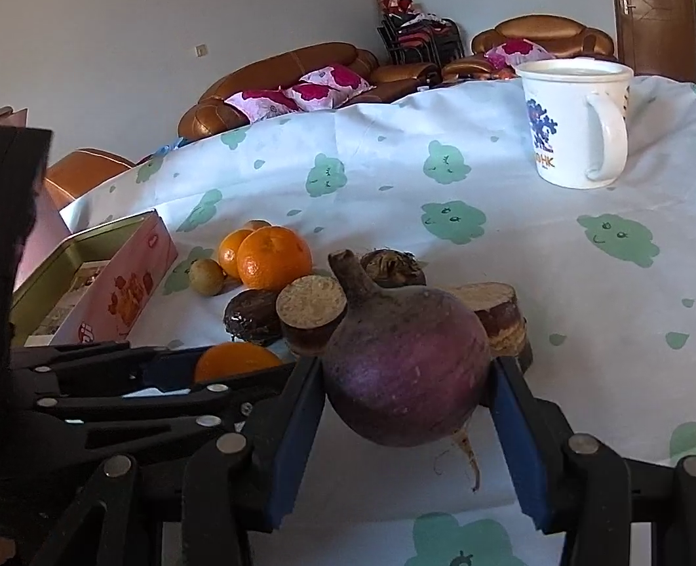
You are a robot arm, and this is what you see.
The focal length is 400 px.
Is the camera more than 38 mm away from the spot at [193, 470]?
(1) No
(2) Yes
(2) Yes
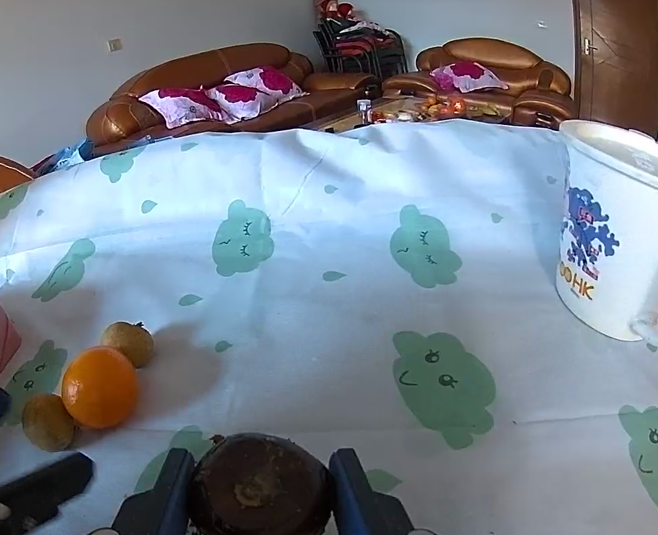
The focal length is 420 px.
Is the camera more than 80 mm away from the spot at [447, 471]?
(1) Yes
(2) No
(1) Yes
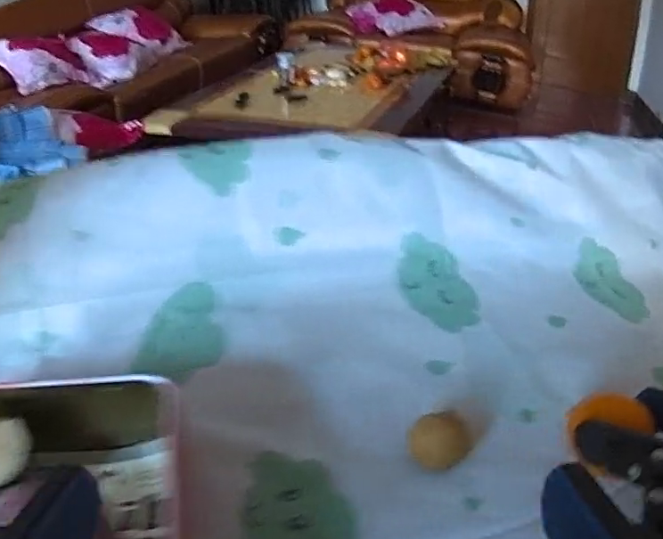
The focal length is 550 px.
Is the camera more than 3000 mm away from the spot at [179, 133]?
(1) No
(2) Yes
(1) No
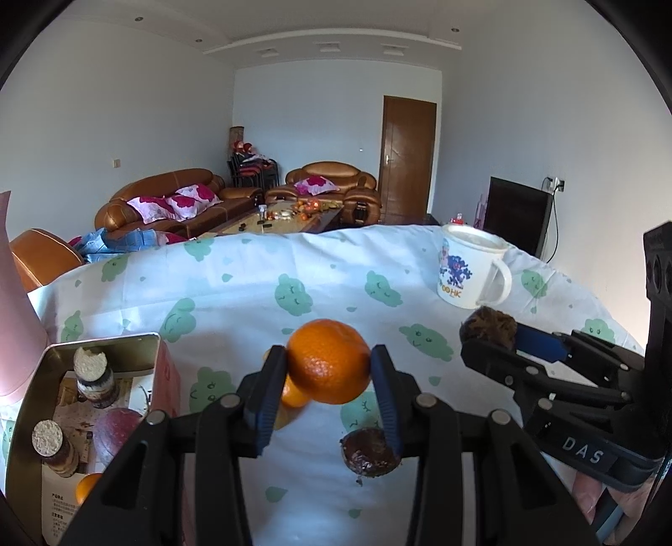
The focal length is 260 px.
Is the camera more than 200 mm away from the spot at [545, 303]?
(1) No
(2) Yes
(2) Yes
